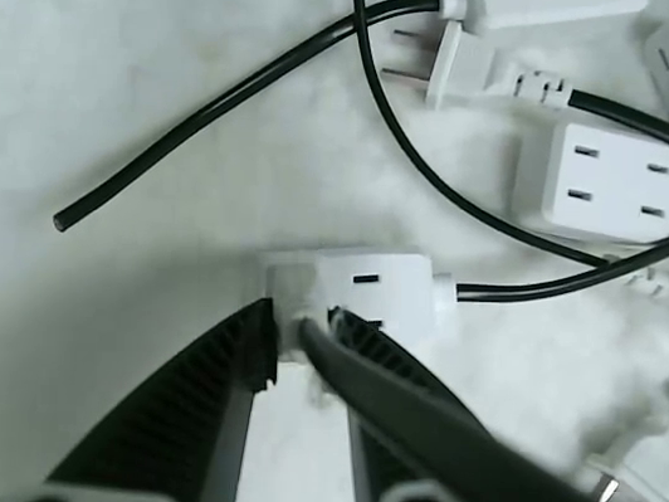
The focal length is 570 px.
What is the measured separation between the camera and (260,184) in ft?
0.535

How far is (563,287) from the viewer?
0.158m

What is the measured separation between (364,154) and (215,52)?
0.171ft

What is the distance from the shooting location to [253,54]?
166 millimetres

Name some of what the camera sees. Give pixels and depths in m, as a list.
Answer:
- outlet socket (371, 290): 0.153 m

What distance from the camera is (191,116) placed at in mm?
159

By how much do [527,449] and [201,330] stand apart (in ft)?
0.326

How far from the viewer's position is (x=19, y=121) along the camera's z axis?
159mm

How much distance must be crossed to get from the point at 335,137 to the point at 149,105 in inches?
2.13

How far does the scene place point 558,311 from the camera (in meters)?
0.167

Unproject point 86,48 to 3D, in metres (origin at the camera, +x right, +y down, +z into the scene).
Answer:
(-0.071, -0.058, 0.162)

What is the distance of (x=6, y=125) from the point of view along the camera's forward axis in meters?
0.158

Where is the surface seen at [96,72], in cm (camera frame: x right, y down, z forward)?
(-6.8, -5.1, 16.1)

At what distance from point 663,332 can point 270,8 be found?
15.0 cm

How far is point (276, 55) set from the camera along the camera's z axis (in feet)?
0.545
